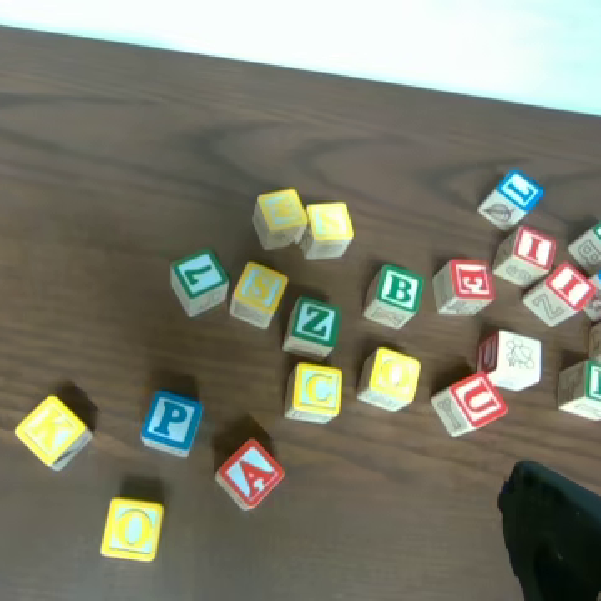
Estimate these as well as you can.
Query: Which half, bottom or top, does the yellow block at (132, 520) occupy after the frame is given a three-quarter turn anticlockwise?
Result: top
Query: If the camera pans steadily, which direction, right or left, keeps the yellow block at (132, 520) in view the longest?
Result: left
